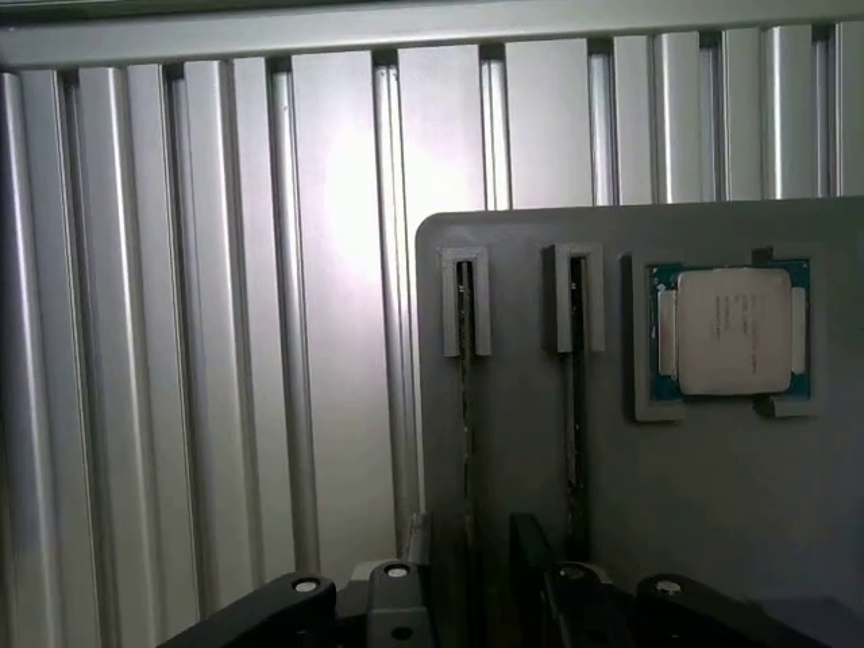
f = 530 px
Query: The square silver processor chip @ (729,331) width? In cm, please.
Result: That'd be about 3.9cm.
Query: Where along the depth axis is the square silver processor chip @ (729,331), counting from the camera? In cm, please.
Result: That's 17.5cm.
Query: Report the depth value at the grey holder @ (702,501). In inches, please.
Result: 7.5in, roughly.
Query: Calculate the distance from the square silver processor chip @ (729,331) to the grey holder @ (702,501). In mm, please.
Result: Just about 64mm.
